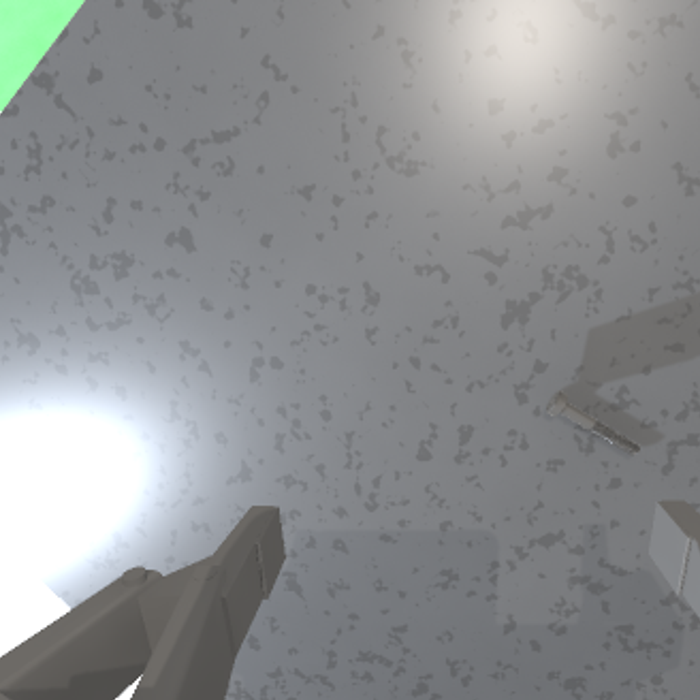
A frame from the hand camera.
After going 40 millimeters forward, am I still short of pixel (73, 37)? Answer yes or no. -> Yes
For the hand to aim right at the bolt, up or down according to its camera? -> up
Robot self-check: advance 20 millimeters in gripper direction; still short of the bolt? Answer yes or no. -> Yes
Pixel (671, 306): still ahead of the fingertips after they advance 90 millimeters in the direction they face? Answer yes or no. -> No
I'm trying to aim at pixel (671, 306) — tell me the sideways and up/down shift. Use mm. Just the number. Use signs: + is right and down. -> (+76, -53)
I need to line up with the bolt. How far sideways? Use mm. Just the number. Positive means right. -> +49
